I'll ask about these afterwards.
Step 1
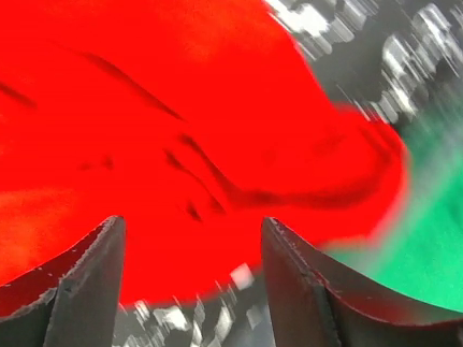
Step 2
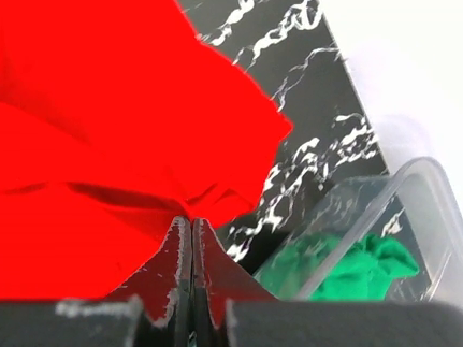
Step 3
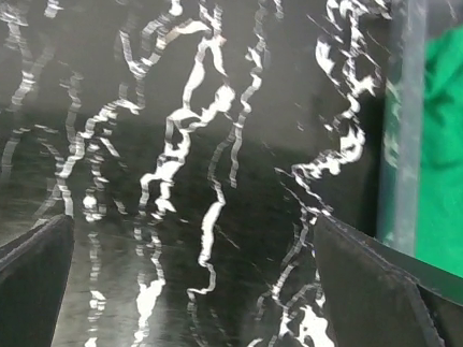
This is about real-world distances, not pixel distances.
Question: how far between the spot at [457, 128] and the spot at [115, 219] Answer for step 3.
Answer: Around 0.247 meters

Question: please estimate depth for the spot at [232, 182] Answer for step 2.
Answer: Around 0.345 meters

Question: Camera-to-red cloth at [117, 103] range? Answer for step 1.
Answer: Around 0.261 meters

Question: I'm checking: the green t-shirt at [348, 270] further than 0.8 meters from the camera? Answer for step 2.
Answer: No

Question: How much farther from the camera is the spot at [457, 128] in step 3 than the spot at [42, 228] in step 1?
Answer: 0.040 meters

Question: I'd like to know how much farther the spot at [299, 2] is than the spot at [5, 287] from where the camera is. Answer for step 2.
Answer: Around 0.114 meters

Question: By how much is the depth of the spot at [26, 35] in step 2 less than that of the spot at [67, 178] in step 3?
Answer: 0.058 meters

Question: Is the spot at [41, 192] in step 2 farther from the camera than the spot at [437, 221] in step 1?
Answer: No

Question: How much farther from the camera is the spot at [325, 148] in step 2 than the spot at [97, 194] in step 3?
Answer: 0.102 meters

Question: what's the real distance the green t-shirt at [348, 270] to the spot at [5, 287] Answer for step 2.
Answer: Around 0.252 meters

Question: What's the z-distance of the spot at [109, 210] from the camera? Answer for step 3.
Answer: Around 0.313 meters

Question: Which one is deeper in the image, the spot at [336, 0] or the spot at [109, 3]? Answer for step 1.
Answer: The spot at [336, 0]

